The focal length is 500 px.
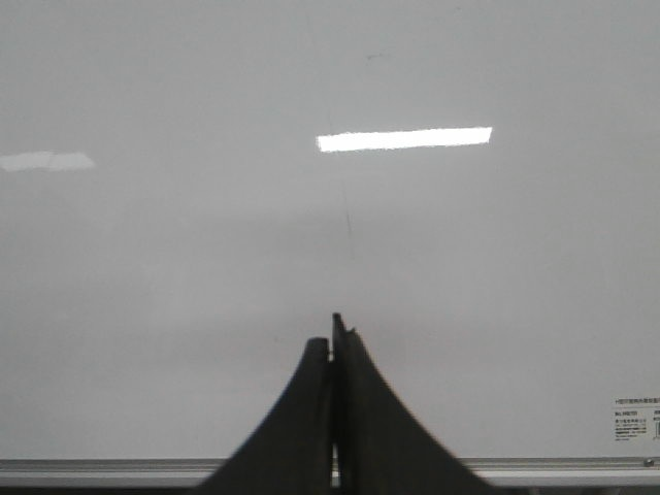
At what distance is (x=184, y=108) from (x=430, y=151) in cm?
16.8

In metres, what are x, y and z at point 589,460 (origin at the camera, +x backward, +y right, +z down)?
(-0.359, 0.180, 0.158)

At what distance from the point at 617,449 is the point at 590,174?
194mm

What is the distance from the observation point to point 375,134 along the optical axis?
33.7 cm

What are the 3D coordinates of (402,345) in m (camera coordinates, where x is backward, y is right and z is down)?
(-0.355, 0.048, 0.077)

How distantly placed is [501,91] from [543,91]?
0.086 ft

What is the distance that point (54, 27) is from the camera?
0.340m

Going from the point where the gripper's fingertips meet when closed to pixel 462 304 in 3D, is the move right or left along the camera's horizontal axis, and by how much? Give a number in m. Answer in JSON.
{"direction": "right", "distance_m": 0.088}

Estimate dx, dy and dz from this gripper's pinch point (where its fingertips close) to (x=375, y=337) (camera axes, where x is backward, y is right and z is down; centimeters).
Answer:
(-23.9, 2.9, 3.9)

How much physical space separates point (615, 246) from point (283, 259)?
22.2 centimetres

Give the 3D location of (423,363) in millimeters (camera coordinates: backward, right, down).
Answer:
(-357, 63, 89)

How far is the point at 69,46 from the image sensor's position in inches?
13.44

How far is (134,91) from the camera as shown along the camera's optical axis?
343mm

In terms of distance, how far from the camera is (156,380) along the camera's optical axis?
370 millimetres

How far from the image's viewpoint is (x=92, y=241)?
1.174ft

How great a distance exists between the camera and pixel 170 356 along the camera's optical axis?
367 millimetres

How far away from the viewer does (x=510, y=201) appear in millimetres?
336

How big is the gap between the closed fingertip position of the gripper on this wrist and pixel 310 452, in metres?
0.047

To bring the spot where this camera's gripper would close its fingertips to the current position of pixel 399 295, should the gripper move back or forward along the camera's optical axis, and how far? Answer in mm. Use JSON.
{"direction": "forward", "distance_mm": 232}

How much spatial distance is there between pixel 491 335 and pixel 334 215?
5.39 inches

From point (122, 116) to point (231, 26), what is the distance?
9.6 centimetres

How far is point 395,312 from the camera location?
1.154 feet
